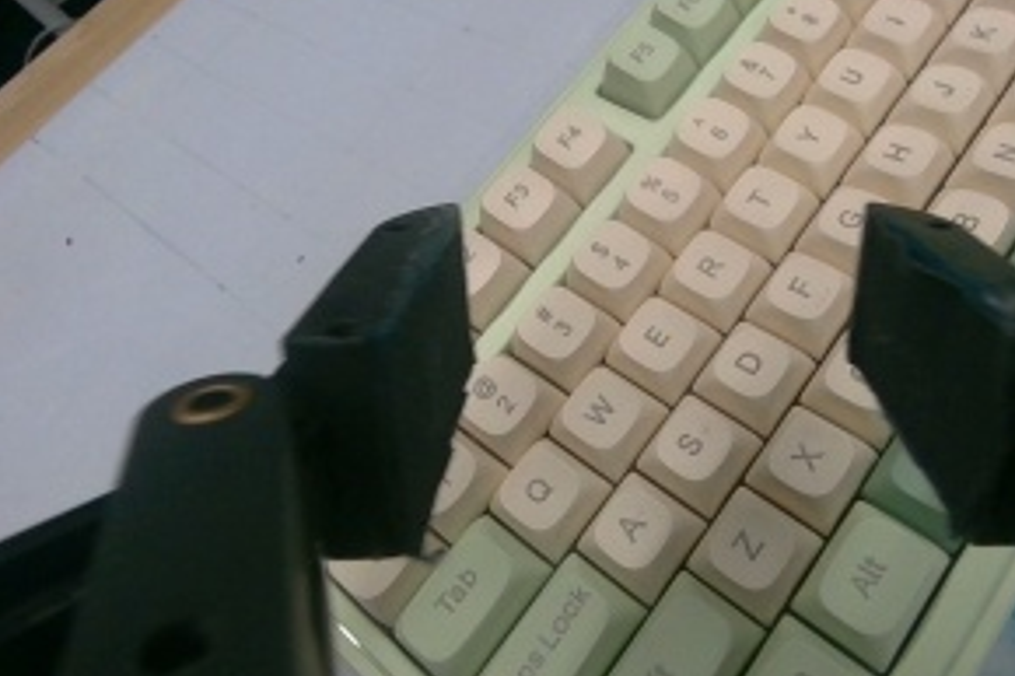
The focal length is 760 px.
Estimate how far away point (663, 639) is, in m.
0.127
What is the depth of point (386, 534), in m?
0.082
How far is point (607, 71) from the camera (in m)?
0.185
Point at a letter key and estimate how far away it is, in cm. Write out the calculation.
Position in the image: (757, 243)
Edge pixels: (728, 190), (797, 230)
Span in the image = √((797 - 728)² + (230 - 190)²) = 80 px
Physical span ≈ 1.7 cm
Depth = focal length · physical span / span in the image = 760 · 1.7 / 80 = 16.1 cm
